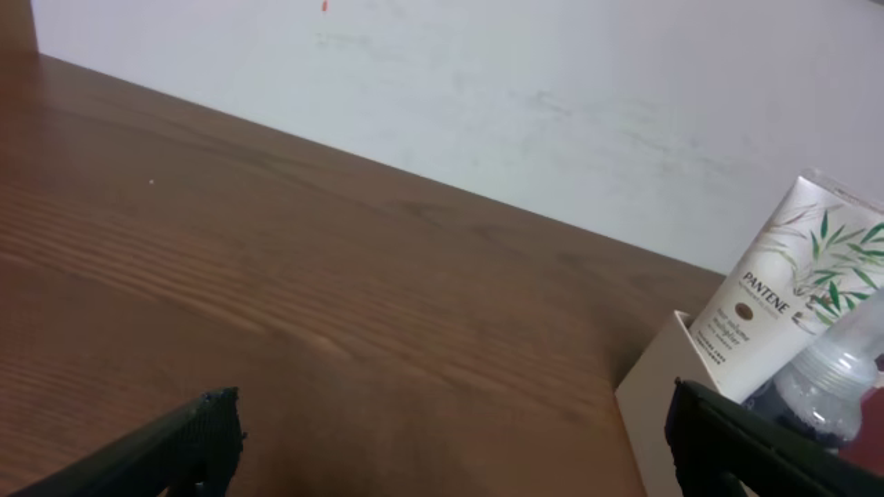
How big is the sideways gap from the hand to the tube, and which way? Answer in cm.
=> right: 20.2 cm
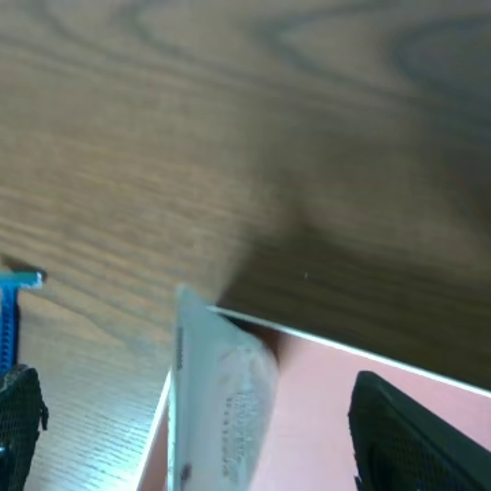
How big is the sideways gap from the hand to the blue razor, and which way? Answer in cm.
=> left: 13.0 cm
